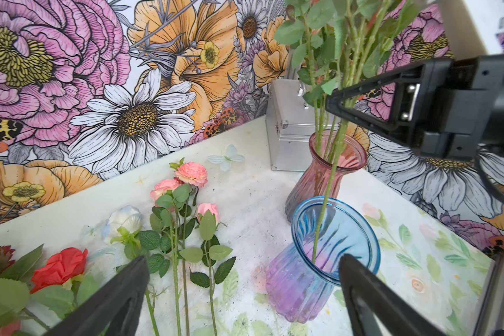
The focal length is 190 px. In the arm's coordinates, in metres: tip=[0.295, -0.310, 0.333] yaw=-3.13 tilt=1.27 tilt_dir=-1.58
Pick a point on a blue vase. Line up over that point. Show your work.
Blue vase: pixel (301, 283)
Where the gripper would land: below the image
Error right in the image ~ 0.087 m
Error up in the image ~ 0.045 m
Image right, in the arm's axes = (cos(yaw), sin(yaw)) = (cos(-3.13), sin(-3.13)) = (-1.000, -0.012)
Image up, in the arm's axes = (-sin(yaw), cos(yaw)) = (0.012, -1.000)
Move = error right * image right + error up * image up = 0.087 * (-1.000, -0.012) + 0.045 * (0.012, -1.000) = (-0.086, -0.046) m
Goal = tip + move = (0.295, -0.310) + (-0.086, -0.046) = (0.209, -0.356) m
Distance to move = sqrt((-0.086)**2 + (-0.046)**2) = 0.098 m
Lined up to begin with (within 0.02 m)? 0.098 >= 0.02, so no
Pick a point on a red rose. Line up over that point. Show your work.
Red rose: pixel (66, 264)
Where the gripper would land: below the image
Error right in the image ~ -0.307 m
Error up in the image ~ 0.092 m
Image right, in the arm's axes = (cos(yaw), sin(yaw)) = (cos(-3.13), sin(-3.13)) = (-1.000, -0.012)
Image up, in the arm's axes = (-sin(yaw), cos(yaw)) = (0.012, -1.000)
Move = error right * image right + error up * image up = -0.307 * (-1.000, -0.012) + 0.092 * (0.012, -1.000) = (0.308, -0.088) m
Goal = tip + move = (0.295, -0.310) + (0.308, -0.088) = (0.603, -0.398) m
Distance to move = sqrt(0.308**2 + (-0.088)**2) = 0.320 m
Lined up to begin with (within 0.02 m)? 0.320 >= 0.02, so no
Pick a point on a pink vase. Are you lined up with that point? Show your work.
Pink vase: pixel (310, 187)
Where the gripper would land: below the image
Error right in the image ~ 0.145 m
Error up in the image ~ 0.214 m
Image right, in the arm's axes = (cos(yaw), sin(yaw)) = (cos(-3.13), sin(-3.13)) = (-1.000, -0.012)
Image up, in the arm's axes = (-sin(yaw), cos(yaw)) = (0.012, -1.000)
Move = error right * image right + error up * image up = 0.145 * (-1.000, -0.012) + 0.214 * (0.012, -1.000) = (-0.142, -0.216) m
Goal = tip + move = (0.295, -0.310) + (-0.142, -0.216) = (0.153, -0.526) m
Distance to move = sqrt((-0.142)**2 + (-0.216)**2) = 0.258 m
Lined up (within 0.02 m)? 0.258 >= 0.02, so no
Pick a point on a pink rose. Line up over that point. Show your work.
Pink rose: pixel (191, 172)
Where the gripper would land: below the image
Error right in the image ~ -0.116 m
Error up in the image ~ 0.274 m
Image right, in the arm's axes = (cos(yaw), sin(yaw)) = (cos(-3.13), sin(-3.13)) = (-1.000, -0.012)
Image up, in the arm's axes = (-sin(yaw), cos(yaw)) = (0.012, -1.000)
Move = error right * image right + error up * image up = -0.116 * (-1.000, -0.012) + 0.274 * (0.012, -1.000) = (0.119, -0.273) m
Goal = tip + move = (0.295, -0.310) + (0.119, -0.273) = (0.414, -0.583) m
Distance to move = sqrt(0.119**2 + (-0.273)**2) = 0.298 m
Lined up to begin with (within 0.02 m)? 0.298 >= 0.02, so no
